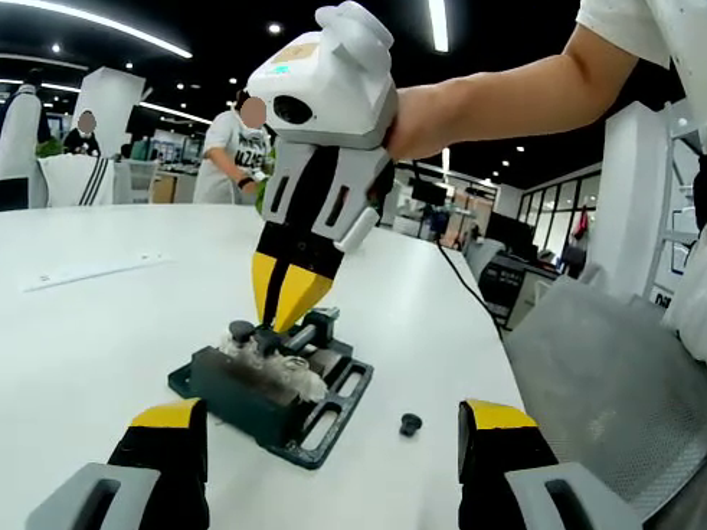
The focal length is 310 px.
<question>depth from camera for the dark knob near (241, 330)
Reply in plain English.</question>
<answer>It's 0.20 meters away.</answer>
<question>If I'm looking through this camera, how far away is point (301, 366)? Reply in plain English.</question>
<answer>0.20 meters or so.</answer>
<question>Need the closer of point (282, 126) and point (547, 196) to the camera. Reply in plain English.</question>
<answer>Point (282, 126) is closest.</answer>
